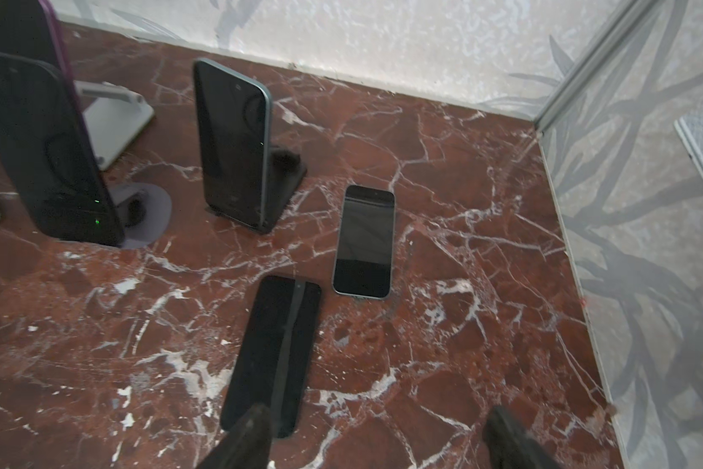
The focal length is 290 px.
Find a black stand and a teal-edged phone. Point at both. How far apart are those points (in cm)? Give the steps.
Black stand: at (287, 184), depth ≈ 37.6 cm
Teal-edged phone: at (234, 140), depth ≈ 27.1 cm
Difference across the image ≈ 2.3 cm
Depth difference = 37.6 − 27.1 = 10.5 cm
Total distance = √(difference across the image² + depth difference²) = √(2.3² + 10.5²) = 10.7 cm
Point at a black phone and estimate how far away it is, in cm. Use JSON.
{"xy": [46, 149], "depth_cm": 22.7}
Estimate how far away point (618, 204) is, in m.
0.422
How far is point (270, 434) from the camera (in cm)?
9.4
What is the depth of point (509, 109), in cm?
56.6
